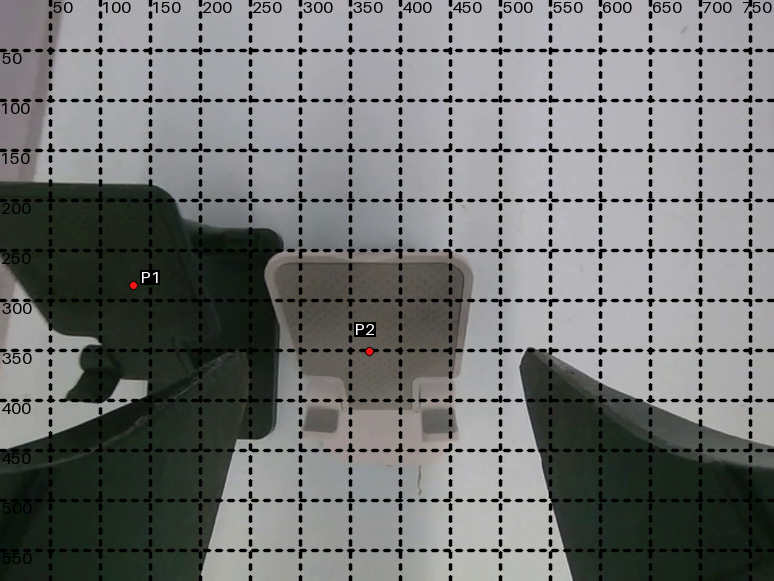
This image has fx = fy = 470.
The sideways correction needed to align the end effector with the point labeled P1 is 92 millimeters to the left.
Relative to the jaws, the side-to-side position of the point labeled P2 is 6 millimeters to the left.
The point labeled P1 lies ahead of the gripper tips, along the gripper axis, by 30 millimeters.
